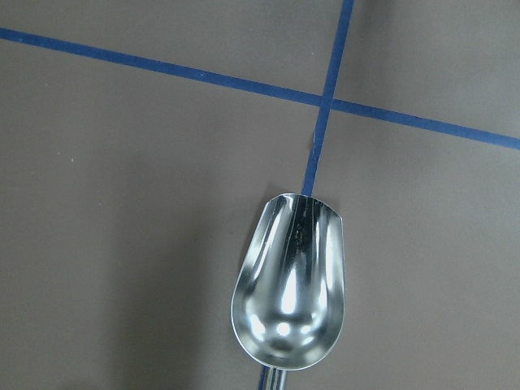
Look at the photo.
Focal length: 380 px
* **width of the metal scoop located at (288, 285) in scene:** 96 mm
